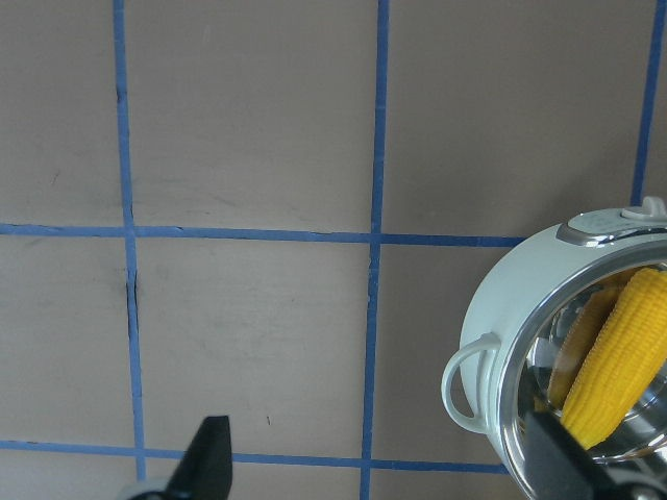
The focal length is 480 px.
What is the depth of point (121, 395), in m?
0.498
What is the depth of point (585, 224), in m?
0.367
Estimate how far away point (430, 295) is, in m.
0.467
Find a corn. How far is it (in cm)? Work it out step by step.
Position in the image: (585, 330)
Opposite edges: (549, 400), (607, 287)
Size in pixels = √((607 - 549)² + (400 - 287)²) = 127 px
Actual size ≈ 11.3 cm
Distance from the camera = focal length × actual size / size in pixels = 480 × 11.3 / 127 = 42.7 cm
